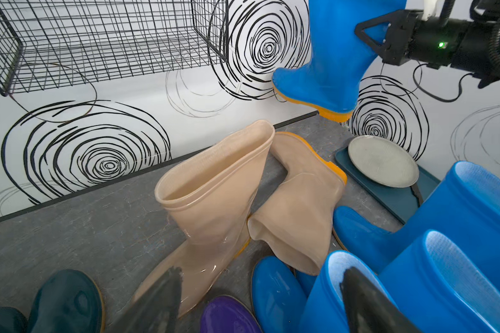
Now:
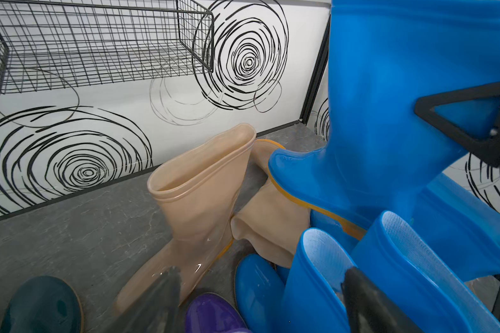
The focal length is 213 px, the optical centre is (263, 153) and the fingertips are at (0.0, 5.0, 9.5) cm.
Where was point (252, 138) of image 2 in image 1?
[271, 136]
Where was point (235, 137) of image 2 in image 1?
[251, 136]
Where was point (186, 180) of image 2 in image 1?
[197, 187]
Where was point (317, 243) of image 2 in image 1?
[343, 265]
